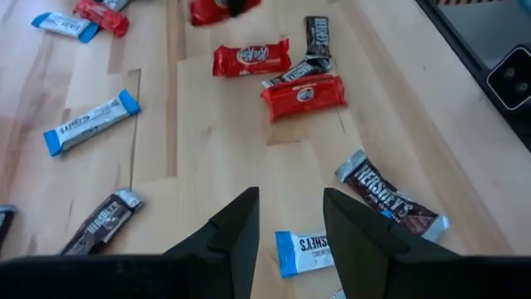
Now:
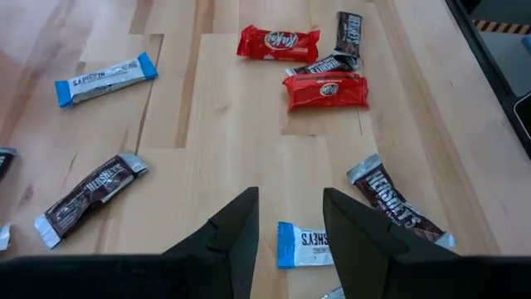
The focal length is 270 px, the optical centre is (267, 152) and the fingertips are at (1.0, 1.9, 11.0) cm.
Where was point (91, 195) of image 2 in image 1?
[92, 237]
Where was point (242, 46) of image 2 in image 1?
[217, 66]
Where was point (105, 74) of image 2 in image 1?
[90, 117]
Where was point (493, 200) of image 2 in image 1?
[482, 175]
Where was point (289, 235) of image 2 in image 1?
[288, 243]
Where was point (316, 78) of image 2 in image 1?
[291, 86]
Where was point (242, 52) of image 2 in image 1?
[218, 73]
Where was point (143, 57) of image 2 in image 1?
[124, 94]
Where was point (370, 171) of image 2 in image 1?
[357, 167]
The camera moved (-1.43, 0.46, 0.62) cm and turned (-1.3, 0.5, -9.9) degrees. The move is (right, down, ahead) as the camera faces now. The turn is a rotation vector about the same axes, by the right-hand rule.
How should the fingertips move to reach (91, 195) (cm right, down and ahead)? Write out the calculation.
In image 1: (92, 237)
Lens distortion: small
Corrected for the turn = (92, 237) rotated by (1.3, -0.5, 9.9) degrees = (78, 199)
Shift in x = 78 − 91 = -13 px
Pixels from centre = 78 − 267 = -189 px
Depth = (focal length × move right − pixels from centre × move ahead) ÷ shift = (270 × (-1.43) − (-189) × 0.62) ÷ (-13) = (-386.1 − (-117.18)) ÷ (-13) = -268.92 ÷ (-13) = 20.7 cm
Right of the camera ≈ -13.7 cm
Down from the camera ≈ 3.3 cm
Offset = (right, down, depth) − fingertips = (-13.7, 3.3, 20.7) − (1.0, 1.9, 11.0) = (-14.7, 1.4, 9.7) cm
Between the fingers? no
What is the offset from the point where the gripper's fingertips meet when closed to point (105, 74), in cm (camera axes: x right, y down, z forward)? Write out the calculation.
In image 1: (90, 117)
Lens distortion: small
Corrected for the turn = (90, 117) rotated by (1.3, -0.5, 9.9) degrees = (95, 80)
Shift in x = 95 − 105 = -10 px
Pixels from centre = 95 − 267 = -172 px
Depth = (focal length × move right − pixels from centre × move ahead) ÷ shift = (270 × (-1.43) − (-172) × 0.62) ÷ (-10) = (-386.1 − (-106.64)) ÷ (-10) = -279.46 ÷ (-10) = 27.9 cm
Right of the camera ≈ -17.0 cm
Down from the camera ≈ -8.1 cm
Offset = (right, down, depth) − fingertips = (-17.0, -8.1, 27.9) − (1.0, 1.9, 11.0) = (-18.0, -10.0, 16.9) cm
Between the fingers? no
